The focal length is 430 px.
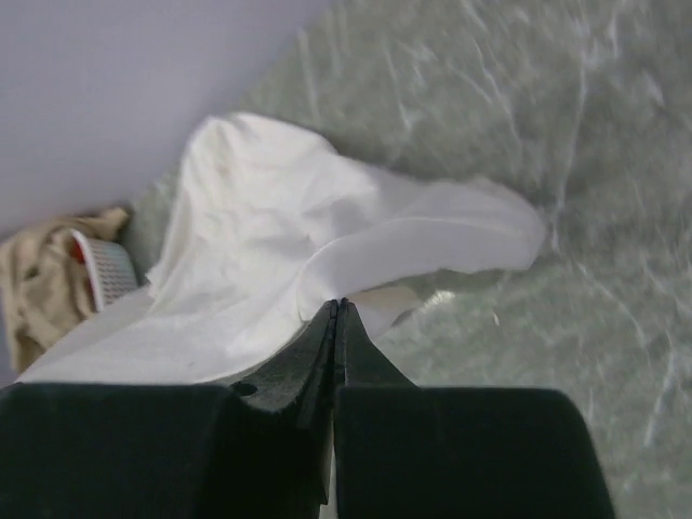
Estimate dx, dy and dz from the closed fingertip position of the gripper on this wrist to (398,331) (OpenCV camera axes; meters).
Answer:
(0.055, 0.065, 0.328)

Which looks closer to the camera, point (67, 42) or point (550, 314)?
point (550, 314)

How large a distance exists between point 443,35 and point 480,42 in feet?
0.140

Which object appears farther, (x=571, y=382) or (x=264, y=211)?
(x=264, y=211)

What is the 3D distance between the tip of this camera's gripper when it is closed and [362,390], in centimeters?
11.6

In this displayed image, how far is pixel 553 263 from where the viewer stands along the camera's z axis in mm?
389

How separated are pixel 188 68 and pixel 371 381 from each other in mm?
574

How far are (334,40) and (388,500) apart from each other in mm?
566

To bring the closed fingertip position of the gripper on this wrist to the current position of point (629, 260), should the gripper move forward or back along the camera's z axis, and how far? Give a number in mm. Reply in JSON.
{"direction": "forward", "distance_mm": 207}

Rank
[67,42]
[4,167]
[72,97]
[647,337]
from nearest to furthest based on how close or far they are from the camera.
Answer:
[647,337], [67,42], [72,97], [4,167]

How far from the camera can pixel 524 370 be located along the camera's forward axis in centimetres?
40.4

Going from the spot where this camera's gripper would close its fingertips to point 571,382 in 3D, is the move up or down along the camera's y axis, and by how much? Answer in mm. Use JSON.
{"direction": "down", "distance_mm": 95}

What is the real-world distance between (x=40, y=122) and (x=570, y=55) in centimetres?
61.0

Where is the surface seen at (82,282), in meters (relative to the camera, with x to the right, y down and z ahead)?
(-0.451, 0.042, 0.698)

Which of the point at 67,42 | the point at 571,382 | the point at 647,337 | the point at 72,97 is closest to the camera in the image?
the point at 647,337

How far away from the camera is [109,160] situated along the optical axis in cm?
64.6

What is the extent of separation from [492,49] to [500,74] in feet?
0.089

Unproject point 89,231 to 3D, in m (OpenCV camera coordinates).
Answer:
(-0.457, -0.044, 0.725)

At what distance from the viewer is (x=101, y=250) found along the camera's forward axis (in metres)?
0.706

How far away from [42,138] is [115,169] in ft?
0.390

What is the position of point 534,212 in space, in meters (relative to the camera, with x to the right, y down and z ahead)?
(0.168, -0.042, 0.395)

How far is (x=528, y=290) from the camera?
15.79 inches

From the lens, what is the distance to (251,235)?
0.553 metres

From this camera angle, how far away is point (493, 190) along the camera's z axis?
41.4 centimetres

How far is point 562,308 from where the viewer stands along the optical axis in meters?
0.385

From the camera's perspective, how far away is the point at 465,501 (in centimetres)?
2.8

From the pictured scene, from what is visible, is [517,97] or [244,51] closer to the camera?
[517,97]
